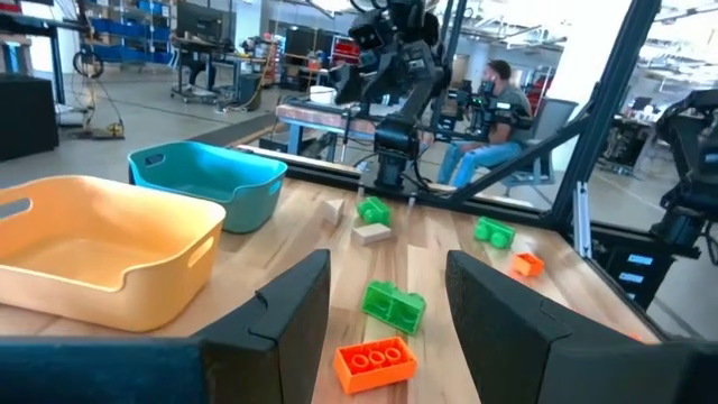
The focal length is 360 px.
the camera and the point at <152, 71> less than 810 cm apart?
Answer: Yes.
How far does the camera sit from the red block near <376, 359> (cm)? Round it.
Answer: Looks like 31 cm.
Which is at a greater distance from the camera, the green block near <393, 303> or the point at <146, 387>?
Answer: I'd go with the green block near <393, 303>.
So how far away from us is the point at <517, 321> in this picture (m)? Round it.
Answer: The point at <517, 321> sits about 0.07 m away.
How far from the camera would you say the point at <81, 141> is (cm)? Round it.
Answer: It's about 315 cm away.
